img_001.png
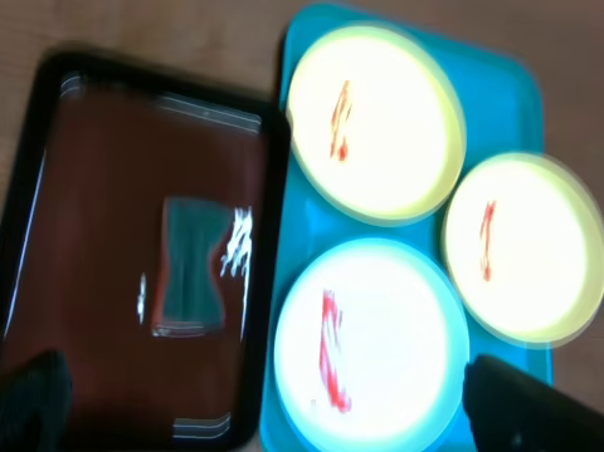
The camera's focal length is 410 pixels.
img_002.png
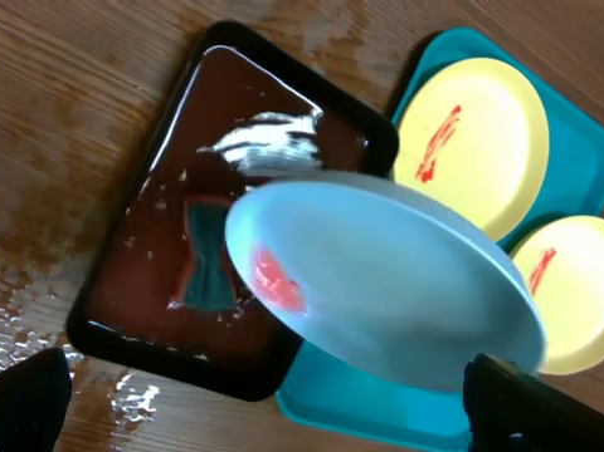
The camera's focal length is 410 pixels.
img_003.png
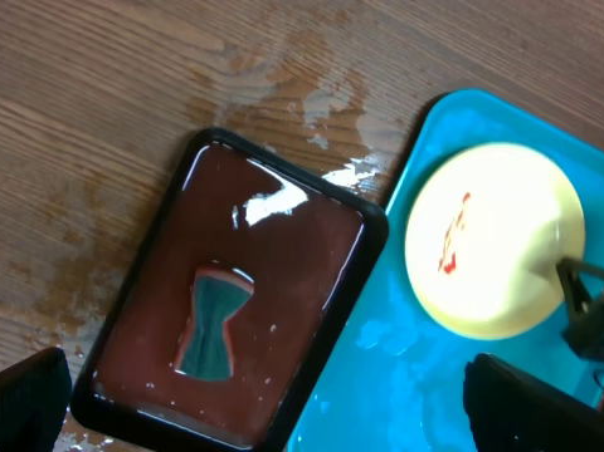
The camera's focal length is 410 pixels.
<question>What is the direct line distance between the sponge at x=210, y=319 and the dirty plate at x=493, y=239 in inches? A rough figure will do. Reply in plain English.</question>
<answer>It's about 11 inches.</answer>
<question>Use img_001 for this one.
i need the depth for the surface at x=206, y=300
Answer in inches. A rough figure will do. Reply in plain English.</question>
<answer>It's 12 inches away.</answer>
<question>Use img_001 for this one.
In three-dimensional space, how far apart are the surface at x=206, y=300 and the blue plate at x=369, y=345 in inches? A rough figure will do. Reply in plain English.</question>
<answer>Roughly 6 inches.</answer>
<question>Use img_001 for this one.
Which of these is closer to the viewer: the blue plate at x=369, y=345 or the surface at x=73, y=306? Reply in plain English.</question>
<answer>The closer one is the surface at x=73, y=306.</answer>
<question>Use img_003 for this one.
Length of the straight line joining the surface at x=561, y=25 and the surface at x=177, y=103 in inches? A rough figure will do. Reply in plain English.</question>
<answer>approx 15 inches</answer>
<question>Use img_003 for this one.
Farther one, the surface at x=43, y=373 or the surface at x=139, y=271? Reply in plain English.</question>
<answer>I think the surface at x=139, y=271.</answer>
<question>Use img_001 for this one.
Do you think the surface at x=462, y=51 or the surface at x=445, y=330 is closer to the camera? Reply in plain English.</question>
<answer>Going with the surface at x=445, y=330.</answer>
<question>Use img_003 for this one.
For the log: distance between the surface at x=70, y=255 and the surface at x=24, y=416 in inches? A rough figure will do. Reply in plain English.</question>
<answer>roughly 12 inches</answer>
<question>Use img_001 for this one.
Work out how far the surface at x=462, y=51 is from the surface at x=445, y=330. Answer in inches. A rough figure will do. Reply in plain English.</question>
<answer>I get 12 inches.</answer>
